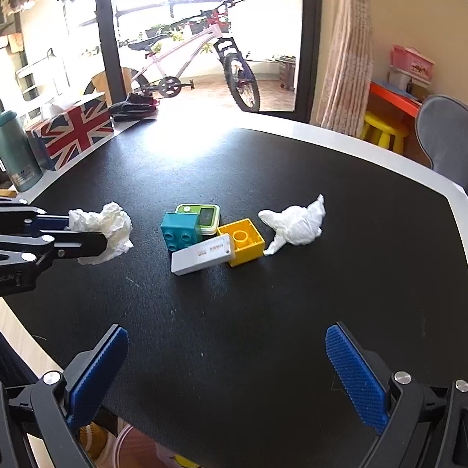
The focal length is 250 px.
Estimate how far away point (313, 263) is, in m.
0.22
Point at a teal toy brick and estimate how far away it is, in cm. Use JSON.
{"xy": [179, 231], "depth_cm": 20.9}
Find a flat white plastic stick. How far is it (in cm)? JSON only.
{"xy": [202, 254], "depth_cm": 19.8}
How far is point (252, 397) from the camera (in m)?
0.15
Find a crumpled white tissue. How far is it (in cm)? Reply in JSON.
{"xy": [296, 227], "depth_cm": 20.9}
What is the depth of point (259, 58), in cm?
203.9
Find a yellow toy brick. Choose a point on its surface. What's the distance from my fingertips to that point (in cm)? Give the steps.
Where the fingertips would meet: at (227, 327), depth ≈ 12.9 cm
Yellow toy brick: at (242, 240), depth ≈ 20.6 cm
Forward = object depth - fingertip depth = 20.6 - 12.9 = 7.7 cm
Right of the fingertips ≈ 1.4 cm
Down from the fingertips ≈ -5.2 cm
Straight-line distance = √(forward² + right² + down²) = √(7.7² + 1.4² + (-5.2)²) = 9.4 cm
